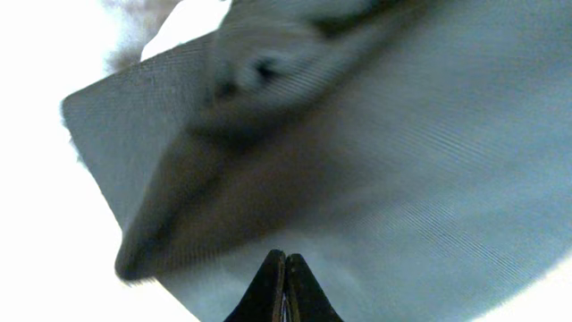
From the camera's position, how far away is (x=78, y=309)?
20.8cm

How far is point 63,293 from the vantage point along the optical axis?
20.1 cm

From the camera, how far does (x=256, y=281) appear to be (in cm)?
7.0

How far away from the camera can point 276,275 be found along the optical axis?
7.4cm
